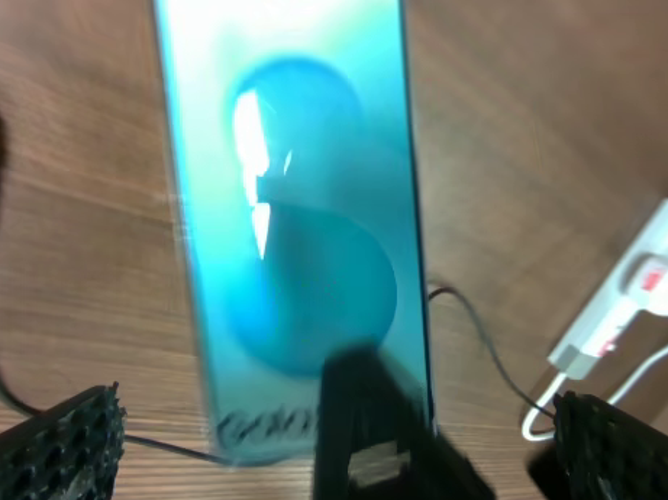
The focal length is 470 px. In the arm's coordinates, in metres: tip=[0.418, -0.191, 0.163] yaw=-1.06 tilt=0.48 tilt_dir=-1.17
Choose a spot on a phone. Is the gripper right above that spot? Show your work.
Phone: pixel (284, 52)
Spot straight below the gripper: (259, 281)
Gap right in the picture ≈ 0.018 m
Gap up in the picture ≈ 0.060 m
Picture right, in the arm's axes = (cos(yaw), sin(yaw)) = (cos(-1.06), sin(-1.06)) = (0.489, -0.872)
Picture up, in the arm's axes = (-sin(yaw), cos(yaw)) = (0.872, 0.489)
Move = gap right * picture right + gap up * picture up = 0.018 * (0.489, -0.872) + 0.060 * (0.872, 0.489) = (0.061, 0.014) m
Goal = tip + move = (0.418, -0.191) + (0.061, 0.014) = (0.479, -0.177) m
Distance to move = sqrt(0.061^2 + 0.014^2) = 0.063 m
Lined up (within 0.02 m)? 0.063 >= 0.02, so no
